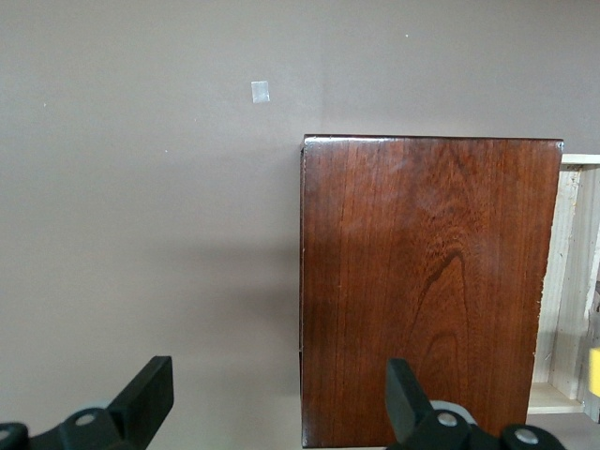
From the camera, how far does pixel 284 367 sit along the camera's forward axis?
2.007 ft

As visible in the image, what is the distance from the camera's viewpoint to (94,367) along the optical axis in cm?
60.0

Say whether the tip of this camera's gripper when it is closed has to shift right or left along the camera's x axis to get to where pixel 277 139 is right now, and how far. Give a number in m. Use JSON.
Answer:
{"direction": "left", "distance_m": 0.029}

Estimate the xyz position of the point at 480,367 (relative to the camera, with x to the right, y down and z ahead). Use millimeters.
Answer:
(195, 152, 396)

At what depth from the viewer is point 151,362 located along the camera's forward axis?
14.3cm

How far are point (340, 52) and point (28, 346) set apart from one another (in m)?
0.68

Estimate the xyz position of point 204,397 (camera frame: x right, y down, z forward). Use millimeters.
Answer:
(-167, 288, 616)

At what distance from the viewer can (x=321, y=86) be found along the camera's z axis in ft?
1.75

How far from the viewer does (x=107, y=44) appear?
514mm

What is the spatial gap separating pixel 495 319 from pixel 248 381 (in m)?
0.41

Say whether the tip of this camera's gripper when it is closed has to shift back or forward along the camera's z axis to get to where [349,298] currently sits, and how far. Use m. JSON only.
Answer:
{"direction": "forward", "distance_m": 0.211}

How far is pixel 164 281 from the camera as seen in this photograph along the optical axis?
57.8 centimetres

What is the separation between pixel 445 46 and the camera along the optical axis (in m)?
0.53

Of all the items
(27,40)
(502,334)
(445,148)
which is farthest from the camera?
(27,40)

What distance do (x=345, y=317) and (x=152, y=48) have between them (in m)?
0.46

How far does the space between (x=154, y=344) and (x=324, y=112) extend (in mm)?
462

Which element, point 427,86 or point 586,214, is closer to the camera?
point 586,214

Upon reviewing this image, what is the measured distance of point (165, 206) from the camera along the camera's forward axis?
55.8 centimetres

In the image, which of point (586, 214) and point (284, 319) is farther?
point (284, 319)

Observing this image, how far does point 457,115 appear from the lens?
550mm

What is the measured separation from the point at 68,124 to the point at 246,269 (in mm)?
340

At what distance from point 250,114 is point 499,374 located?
1.523 ft

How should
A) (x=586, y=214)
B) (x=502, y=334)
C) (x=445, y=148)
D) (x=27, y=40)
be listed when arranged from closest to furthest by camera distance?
1. (x=445, y=148)
2. (x=502, y=334)
3. (x=586, y=214)
4. (x=27, y=40)

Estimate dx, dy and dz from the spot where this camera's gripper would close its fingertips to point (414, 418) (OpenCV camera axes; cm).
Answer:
(4.5, -0.4, -5.3)

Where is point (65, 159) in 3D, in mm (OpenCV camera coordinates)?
(-356, -104, 540)

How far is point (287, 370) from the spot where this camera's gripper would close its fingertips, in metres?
0.48

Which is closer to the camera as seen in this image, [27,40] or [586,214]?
[586,214]
